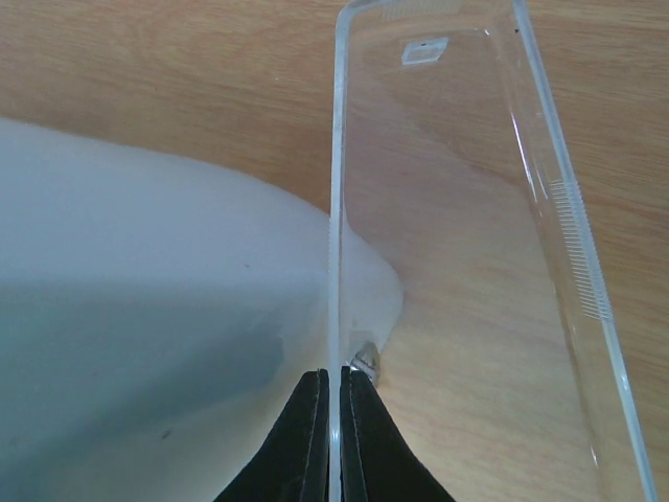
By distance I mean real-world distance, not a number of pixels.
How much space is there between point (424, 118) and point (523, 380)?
0.390 feet

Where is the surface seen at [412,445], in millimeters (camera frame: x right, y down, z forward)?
(32, 79, 164)

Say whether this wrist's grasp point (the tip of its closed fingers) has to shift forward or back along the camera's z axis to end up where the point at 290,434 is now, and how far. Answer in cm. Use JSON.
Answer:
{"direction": "back", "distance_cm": 3.2}

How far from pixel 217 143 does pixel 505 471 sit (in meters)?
0.195

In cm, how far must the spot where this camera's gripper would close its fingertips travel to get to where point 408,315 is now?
8.5

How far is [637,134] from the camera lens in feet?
0.548

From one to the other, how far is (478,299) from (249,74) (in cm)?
16.0

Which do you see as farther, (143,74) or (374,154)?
(143,74)

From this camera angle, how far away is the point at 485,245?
0.172 m

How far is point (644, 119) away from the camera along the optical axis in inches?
6.59

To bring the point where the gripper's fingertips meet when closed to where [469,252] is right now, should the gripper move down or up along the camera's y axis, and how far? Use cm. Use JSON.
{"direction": "up", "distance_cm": 3.2}

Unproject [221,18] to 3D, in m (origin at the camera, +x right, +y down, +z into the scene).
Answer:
(-0.061, -0.128, 0.227)

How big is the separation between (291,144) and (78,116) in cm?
13.4

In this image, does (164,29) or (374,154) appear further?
(164,29)

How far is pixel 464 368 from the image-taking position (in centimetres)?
16.5

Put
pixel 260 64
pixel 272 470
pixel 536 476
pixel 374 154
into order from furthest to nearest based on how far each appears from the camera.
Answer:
pixel 260 64 > pixel 374 154 > pixel 536 476 > pixel 272 470

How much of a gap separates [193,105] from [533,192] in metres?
0.174

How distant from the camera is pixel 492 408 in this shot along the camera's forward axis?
160 millimetres

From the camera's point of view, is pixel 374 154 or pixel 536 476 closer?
pixel 536 476

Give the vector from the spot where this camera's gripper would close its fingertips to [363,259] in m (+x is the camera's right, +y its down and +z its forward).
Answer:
(0.013, -0.029, 0.079)

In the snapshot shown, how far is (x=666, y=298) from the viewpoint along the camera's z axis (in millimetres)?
154

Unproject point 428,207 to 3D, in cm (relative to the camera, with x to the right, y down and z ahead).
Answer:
(4.2, -1.8, 18.1)

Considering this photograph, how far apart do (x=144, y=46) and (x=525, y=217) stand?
0.225 metres

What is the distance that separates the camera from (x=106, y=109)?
9.16 inches

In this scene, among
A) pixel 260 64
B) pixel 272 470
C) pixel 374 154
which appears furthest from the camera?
pixel 260 64

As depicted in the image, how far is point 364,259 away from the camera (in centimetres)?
17.5

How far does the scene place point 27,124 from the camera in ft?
0.794
